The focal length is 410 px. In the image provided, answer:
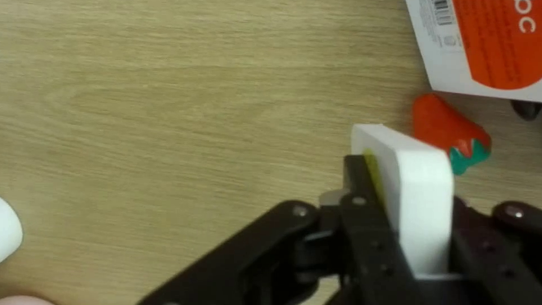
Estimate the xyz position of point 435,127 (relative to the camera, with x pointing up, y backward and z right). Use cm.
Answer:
(1.4, -22.7, 9.3)

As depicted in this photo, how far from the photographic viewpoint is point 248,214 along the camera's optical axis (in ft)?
1.054

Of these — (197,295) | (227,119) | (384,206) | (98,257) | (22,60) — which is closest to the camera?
(197,295)

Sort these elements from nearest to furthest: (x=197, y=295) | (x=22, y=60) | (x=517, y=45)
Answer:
(x=197, y=295), (x=517, y=45), (x=22, y=60)

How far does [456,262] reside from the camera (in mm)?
100

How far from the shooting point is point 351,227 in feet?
0.352

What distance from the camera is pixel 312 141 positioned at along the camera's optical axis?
0.931 ft

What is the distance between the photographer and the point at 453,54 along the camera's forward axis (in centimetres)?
20.4

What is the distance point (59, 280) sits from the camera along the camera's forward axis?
16.06 inches

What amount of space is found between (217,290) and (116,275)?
32.8 cm

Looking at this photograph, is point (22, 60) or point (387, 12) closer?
point (387, 12)

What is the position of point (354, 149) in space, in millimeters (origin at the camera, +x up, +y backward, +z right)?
(2, -179, 37)

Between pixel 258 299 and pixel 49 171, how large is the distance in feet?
1.041

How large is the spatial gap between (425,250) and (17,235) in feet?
1.281

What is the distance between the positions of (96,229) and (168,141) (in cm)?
11.6

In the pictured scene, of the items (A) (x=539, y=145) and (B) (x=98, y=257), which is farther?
(B) (x=98, y=257)

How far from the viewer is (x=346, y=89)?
0.865 feet

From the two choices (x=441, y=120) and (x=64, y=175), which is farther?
(x=64, y=175)

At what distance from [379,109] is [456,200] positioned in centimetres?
14.4

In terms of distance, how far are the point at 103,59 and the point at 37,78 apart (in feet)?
0.205

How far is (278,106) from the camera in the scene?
0.924ft

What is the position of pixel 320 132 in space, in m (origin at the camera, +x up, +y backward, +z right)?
(0.014, -0.280, 0.034)

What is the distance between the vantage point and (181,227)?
13.57 inches
